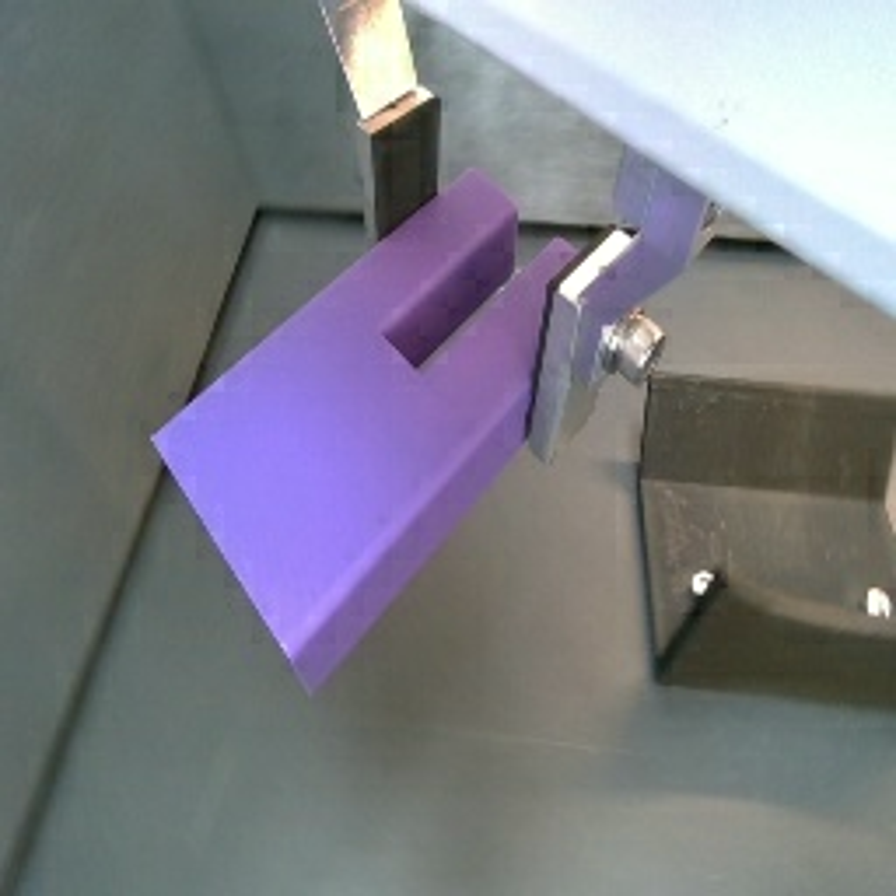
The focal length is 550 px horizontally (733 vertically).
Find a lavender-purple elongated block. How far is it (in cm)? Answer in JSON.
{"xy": [344, 449], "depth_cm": 12.4}
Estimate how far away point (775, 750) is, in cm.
22.6
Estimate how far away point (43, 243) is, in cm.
26.5
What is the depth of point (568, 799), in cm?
21.9
